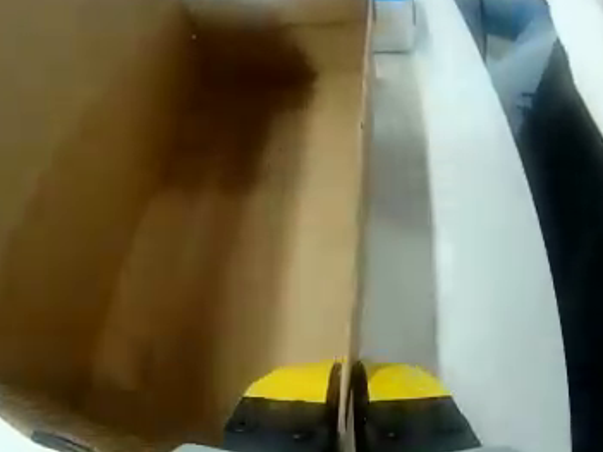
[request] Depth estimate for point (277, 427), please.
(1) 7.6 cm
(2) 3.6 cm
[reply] 1
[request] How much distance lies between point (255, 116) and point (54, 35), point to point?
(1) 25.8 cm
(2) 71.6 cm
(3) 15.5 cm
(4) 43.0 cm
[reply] 3
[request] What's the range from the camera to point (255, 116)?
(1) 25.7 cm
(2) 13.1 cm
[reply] 1
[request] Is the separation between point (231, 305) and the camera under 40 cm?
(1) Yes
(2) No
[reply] 1
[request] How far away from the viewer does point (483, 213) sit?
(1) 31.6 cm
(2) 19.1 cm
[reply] 2
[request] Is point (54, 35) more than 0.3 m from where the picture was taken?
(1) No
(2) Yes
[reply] 1
